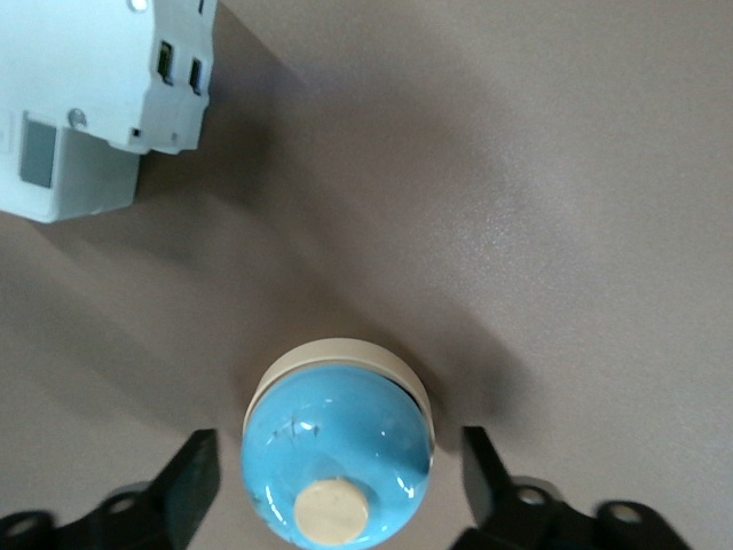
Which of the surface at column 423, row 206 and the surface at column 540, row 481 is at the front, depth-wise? The surface at column 540, row 481
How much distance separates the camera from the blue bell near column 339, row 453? 118 millimeters
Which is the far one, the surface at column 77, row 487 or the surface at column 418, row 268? The surface at column 77, row 487
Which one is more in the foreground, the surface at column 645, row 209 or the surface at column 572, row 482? The surface at column 645, row 209
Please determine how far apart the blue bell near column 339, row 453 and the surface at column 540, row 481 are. 52 millimeters
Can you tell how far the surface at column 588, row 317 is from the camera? 144 millimeters
